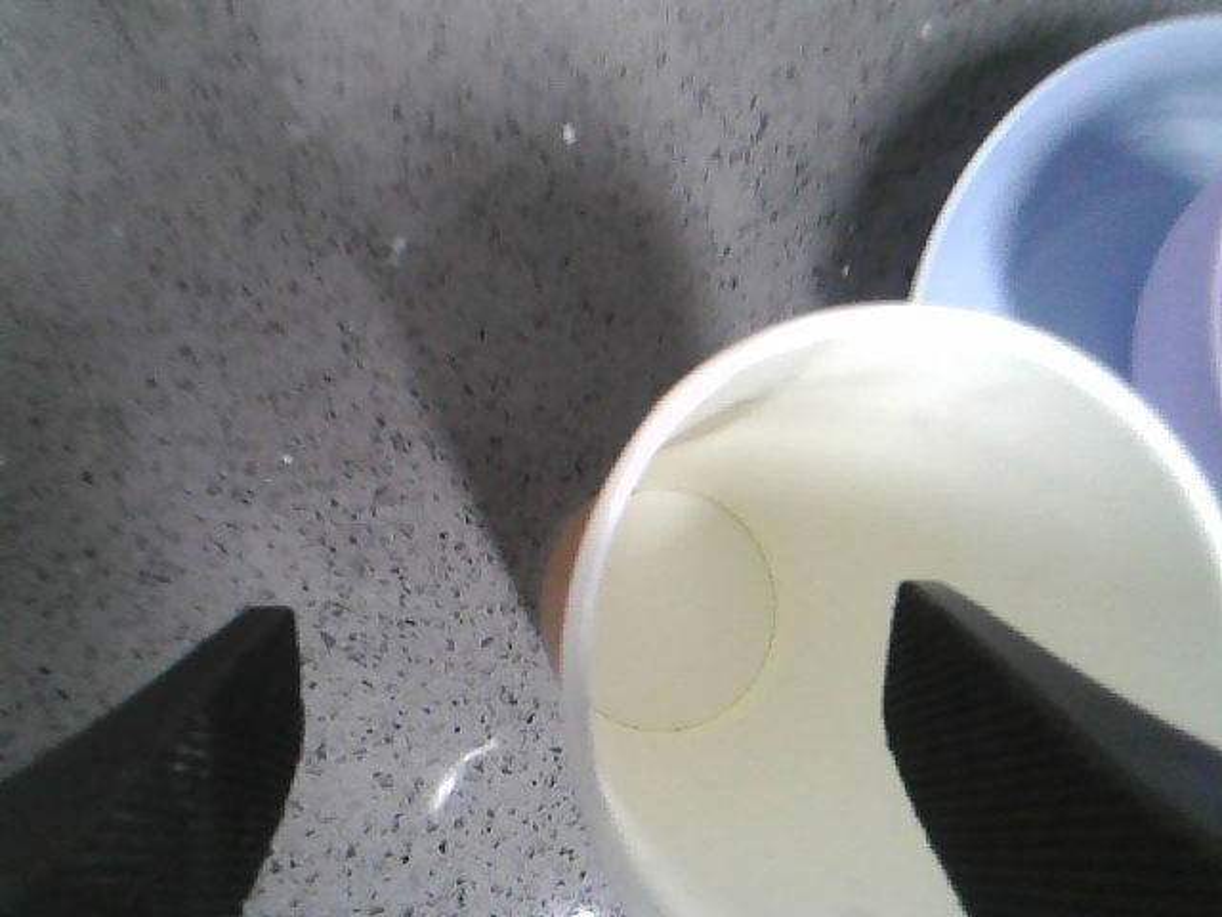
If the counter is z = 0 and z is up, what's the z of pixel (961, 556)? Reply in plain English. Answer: It's 3.1 inches up.
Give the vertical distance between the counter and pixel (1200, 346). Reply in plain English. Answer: Its height is 1.6 inches.
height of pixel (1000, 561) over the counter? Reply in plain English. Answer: It's 3.4 inches up.
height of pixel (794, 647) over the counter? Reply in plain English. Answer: Its height is 0.7 inches.
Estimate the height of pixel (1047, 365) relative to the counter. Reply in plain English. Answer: Its height is 4.6 inches.
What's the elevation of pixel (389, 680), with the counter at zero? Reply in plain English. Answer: Its height is 0.0 inches.
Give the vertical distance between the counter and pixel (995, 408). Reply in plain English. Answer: It's 4.0 inches up.
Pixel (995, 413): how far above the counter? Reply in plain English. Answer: Its height is 4.0 inches.
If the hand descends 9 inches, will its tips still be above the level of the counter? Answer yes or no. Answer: No.
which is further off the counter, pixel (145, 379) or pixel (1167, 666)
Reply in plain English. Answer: Pixel (1167, 666) is higher.
